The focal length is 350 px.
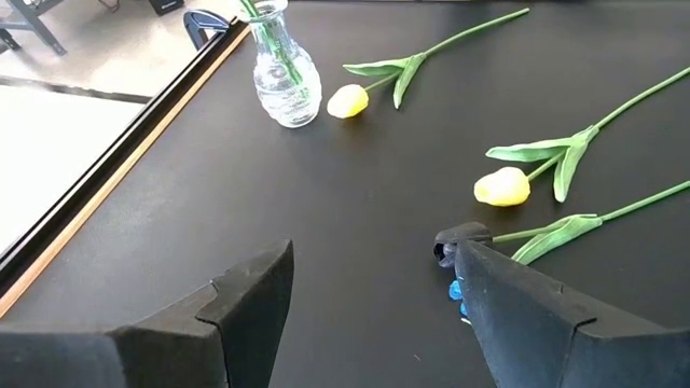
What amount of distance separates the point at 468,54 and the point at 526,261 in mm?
294

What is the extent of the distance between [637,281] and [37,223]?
564 mm

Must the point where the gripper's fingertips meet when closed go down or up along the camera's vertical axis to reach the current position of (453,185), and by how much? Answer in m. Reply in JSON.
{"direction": "up", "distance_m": 0.030}

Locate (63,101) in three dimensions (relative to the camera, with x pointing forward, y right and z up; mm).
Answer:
(2309, -1900, 637)

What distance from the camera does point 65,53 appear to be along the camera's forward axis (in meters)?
2.73

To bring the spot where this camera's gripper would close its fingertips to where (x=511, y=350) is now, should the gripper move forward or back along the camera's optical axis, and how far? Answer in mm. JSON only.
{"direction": "back", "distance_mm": 33}

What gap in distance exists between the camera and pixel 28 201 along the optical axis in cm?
177.2

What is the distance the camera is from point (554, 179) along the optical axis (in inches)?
12.21

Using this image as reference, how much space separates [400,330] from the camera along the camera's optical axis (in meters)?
0.26

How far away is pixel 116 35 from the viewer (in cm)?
279.4

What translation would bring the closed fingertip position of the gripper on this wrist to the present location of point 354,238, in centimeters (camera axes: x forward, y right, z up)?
(20.3, -0.4, -1.8)

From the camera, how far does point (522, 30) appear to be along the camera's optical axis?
45.8 centimetres

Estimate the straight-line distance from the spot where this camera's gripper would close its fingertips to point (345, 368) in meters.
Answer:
0.17

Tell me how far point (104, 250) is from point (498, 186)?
1.267ft

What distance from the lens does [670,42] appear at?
0.40 meters

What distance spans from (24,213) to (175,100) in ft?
6.08

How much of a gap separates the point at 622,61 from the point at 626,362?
1.553ft

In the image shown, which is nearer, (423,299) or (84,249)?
(423,299)

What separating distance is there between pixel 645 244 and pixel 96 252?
1.633 feet

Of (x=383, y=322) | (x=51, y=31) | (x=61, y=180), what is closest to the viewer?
(x=383, y=322)

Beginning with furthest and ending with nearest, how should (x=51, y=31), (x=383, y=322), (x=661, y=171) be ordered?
(x=51, y=31) > (x=661, y=171) > (x=383, y=322)

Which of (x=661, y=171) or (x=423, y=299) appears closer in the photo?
(x=423, y=299)

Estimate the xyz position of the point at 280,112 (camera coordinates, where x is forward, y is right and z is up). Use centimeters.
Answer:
(39.9, -7.6, 9.6)

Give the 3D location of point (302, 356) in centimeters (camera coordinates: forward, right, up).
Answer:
(26.0, -3.3, -11.9)

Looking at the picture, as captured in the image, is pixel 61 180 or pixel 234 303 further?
pixel 61 180

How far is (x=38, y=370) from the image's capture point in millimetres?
36

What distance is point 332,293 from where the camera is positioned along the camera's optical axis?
0.28m
